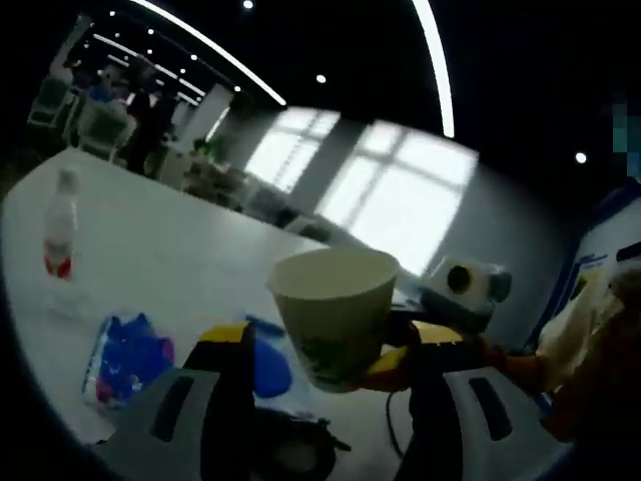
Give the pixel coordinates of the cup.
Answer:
(336, 316)

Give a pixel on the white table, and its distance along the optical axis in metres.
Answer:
(170, 257), 0.371 metres

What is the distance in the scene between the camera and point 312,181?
3225mm

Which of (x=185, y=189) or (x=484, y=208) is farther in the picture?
(x=185, y=189)

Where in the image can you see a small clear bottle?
(58,225)

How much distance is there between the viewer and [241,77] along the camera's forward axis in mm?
3623

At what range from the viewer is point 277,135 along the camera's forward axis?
397.9 centimetres

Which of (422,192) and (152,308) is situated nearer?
(152,308)

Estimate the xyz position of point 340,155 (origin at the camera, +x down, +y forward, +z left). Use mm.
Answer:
(-1212, 3089, -168)

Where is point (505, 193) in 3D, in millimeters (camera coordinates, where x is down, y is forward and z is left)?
(-487, 1828, -2069)

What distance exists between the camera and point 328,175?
3.112 meters

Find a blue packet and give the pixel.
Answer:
[125,356]

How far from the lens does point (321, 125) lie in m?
3.448

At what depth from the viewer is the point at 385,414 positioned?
0.278 m

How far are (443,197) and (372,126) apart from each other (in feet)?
5.101

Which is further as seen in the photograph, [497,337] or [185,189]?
[185,189]

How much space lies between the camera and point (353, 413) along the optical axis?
25.7cm

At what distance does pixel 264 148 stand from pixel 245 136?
1.052m

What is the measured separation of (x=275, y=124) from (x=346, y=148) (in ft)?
6.877

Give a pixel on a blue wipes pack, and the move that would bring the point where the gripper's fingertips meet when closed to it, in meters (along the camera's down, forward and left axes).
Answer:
(265, 363), offset (0.133, 0.132, 0.088)

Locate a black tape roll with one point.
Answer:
(292, 453)

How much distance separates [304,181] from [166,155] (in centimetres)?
215.1

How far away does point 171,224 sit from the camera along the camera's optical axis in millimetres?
493
